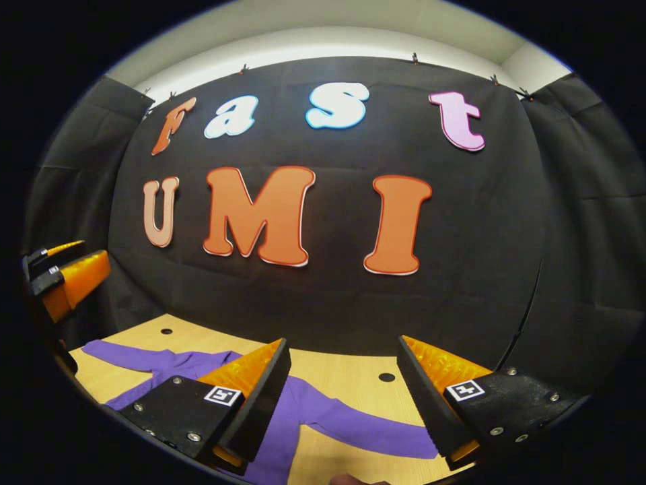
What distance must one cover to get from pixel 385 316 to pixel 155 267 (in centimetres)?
89.9

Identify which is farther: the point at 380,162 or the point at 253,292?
the point at 253,292

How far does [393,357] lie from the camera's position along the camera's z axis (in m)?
0.646

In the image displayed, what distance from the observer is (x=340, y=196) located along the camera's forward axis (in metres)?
0.550

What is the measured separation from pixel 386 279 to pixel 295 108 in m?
0.652

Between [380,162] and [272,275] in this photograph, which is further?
[272,275]

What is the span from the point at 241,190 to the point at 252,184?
37 mm

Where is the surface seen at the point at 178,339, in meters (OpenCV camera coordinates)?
(-0.548, 0.401, 0.594)

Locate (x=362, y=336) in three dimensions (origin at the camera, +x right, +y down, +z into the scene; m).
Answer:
(0.126, 0.351, 0.644)

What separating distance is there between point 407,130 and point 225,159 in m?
0.547

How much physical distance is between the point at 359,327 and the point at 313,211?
0.427m

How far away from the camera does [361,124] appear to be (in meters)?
0.520

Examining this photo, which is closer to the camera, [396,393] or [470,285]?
[396,393]

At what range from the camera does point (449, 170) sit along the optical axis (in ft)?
1.632

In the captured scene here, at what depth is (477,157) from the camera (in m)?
0.474

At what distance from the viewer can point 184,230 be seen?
633 mm

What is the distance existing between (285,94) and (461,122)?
1.882 ft

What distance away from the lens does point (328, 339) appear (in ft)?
2.177

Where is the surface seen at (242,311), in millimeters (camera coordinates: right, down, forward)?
(-281, 266, 676)

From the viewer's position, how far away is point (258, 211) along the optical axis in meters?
0.581

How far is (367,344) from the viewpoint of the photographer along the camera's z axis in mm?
652

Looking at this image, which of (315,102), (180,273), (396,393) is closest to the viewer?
(396,393)

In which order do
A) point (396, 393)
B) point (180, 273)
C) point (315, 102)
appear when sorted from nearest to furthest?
point (396, 393) → point (315, 102) → point (180, 273)
